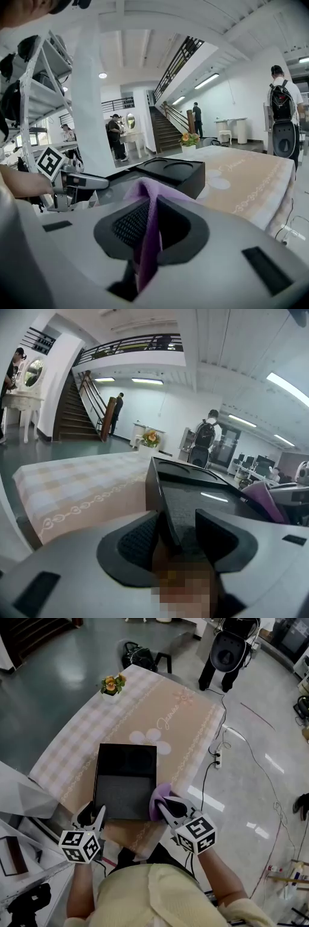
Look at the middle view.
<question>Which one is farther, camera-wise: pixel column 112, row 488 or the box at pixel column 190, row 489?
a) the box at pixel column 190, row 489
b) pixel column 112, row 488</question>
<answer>b</answer>
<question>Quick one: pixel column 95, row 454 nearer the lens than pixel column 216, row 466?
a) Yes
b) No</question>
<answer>a</answer>
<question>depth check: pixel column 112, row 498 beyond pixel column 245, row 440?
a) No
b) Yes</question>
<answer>a</answer>
